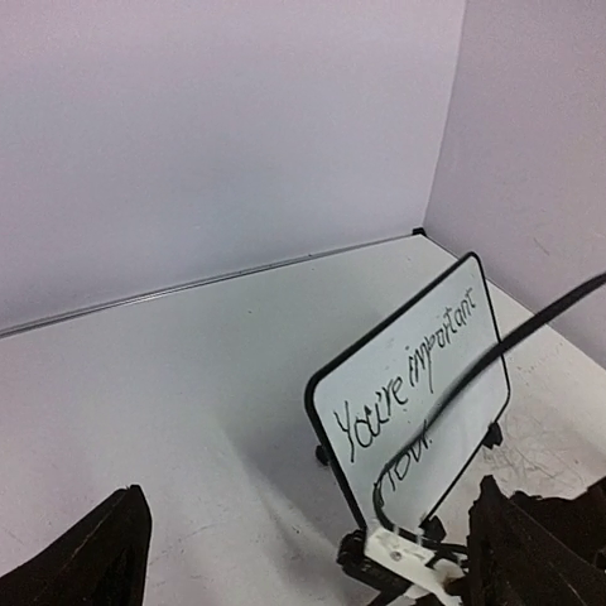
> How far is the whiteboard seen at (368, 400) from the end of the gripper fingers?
24.7cm
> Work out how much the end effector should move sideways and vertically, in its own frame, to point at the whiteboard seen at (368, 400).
right: 4.4cm, down: 13.3cm
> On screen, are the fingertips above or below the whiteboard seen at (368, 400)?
below
